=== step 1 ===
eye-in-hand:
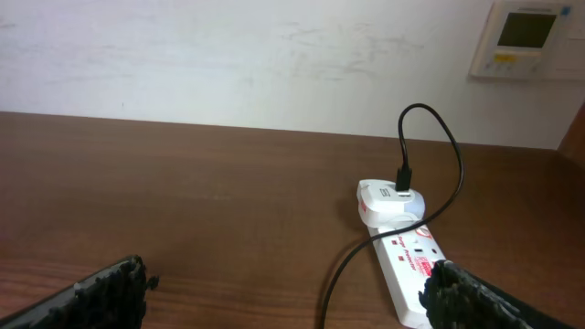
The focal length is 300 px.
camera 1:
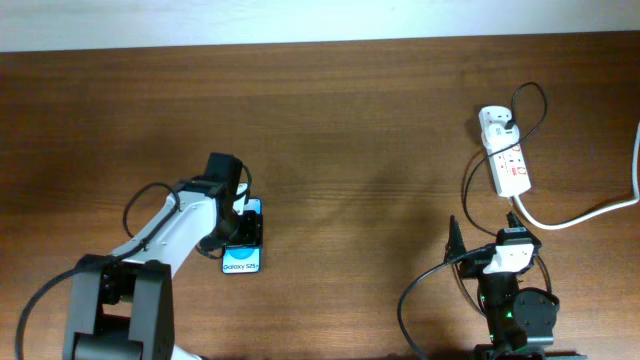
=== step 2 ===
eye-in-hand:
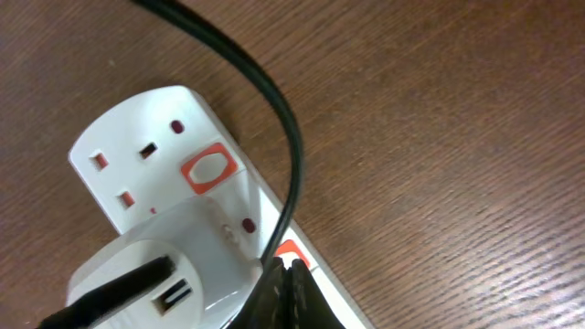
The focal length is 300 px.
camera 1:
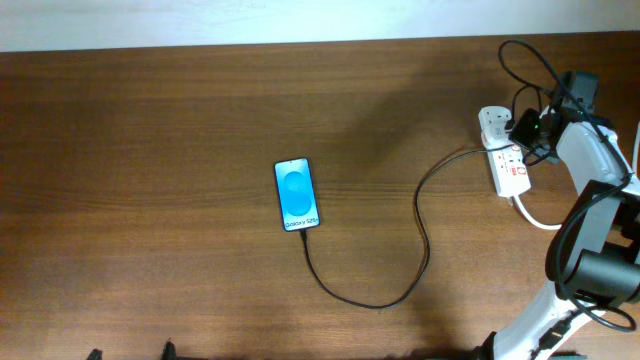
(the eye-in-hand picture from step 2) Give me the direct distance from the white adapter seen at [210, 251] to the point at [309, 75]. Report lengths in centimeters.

10.0 cm

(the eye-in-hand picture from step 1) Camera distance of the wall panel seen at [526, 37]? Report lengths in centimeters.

50.1 cm

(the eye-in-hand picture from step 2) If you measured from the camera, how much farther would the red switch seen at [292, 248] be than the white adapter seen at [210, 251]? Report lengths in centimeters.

3.2 cm

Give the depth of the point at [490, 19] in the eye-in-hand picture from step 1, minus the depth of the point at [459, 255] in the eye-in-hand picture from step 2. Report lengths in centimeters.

35.2 cm

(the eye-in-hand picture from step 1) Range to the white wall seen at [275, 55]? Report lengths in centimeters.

55.5 cm

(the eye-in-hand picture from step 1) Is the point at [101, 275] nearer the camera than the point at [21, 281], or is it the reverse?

the point at [101, 275]

